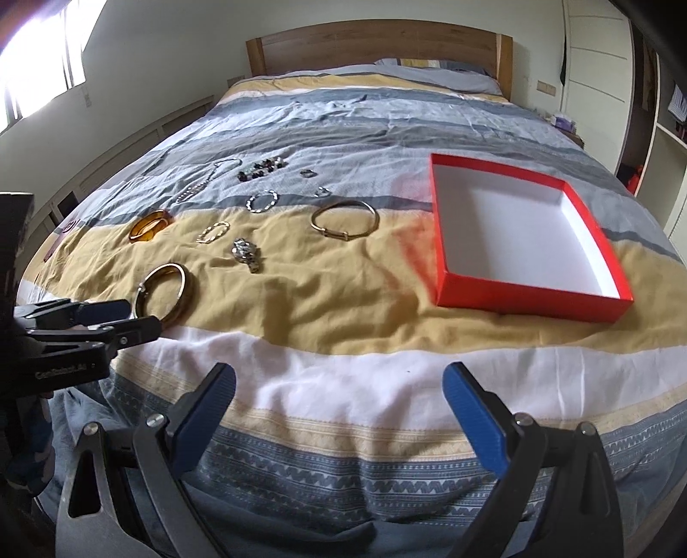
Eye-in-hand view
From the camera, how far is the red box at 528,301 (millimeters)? 160 millimeters
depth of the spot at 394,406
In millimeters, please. 138 millimeters
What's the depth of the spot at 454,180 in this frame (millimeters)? 299 millimeters
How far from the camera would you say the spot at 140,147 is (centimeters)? 114.2 centimeters
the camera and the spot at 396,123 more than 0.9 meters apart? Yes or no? no
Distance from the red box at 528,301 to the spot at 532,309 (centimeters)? 1.2 centimeters
